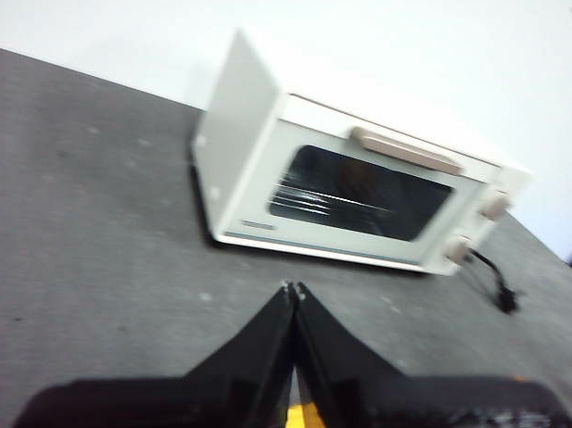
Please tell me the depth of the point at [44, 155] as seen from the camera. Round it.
Somewhere near 48 cm.

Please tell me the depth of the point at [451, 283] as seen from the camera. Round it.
Somewhere near 65 cm.

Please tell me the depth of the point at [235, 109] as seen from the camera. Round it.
Somewhere near 45 cm.

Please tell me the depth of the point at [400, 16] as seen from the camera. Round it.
Somewhere near 77 cm.

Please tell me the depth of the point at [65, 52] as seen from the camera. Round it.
Somewhere near 67 cm.

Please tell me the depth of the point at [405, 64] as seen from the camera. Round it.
Somewhere near 83 cm.

